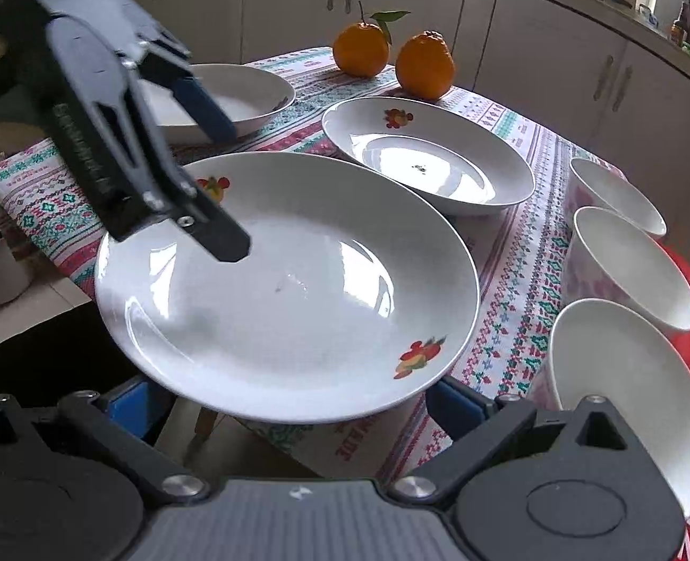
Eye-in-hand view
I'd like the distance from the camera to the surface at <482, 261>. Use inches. It's 9.9 in away.
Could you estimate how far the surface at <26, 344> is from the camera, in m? The surface at <26, 344> sits about 0.239 m away.
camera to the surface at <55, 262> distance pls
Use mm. Depth: 182 mm.
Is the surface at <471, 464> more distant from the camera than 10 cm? No.
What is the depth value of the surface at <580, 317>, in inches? It's about 6.2 in away.
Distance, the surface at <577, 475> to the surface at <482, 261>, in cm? Best guess: 20.6 cm.
